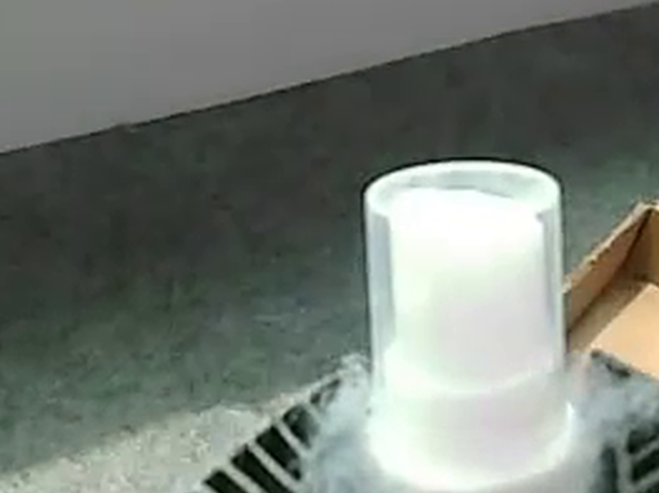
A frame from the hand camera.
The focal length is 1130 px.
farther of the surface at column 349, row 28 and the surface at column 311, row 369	The surface at column 349, row 28
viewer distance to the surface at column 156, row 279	49 cm
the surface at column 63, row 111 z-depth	52 cm
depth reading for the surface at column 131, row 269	49 cm
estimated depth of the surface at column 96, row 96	52 cm
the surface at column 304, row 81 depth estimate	57 cm
